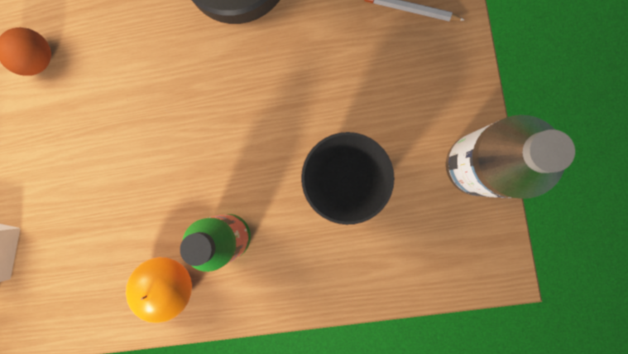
Where along the depth axis is the bottle @ <510, 158>, counting from the camera (inches)? Reply in plain English. Seen from the camera, the bottle @ <510, 158> lies at a depth of 13.7 inches.
how far is it point <8, 49> to the bottle @ <510, 158>
Report lengths in inches. Reply in plain English. distance from point <8, 49> to the bottle @ <510, 158> is roughly 21.0 inches
the camera and the cup @ <347, 178> more than 45 inches apart? (yes/no) no
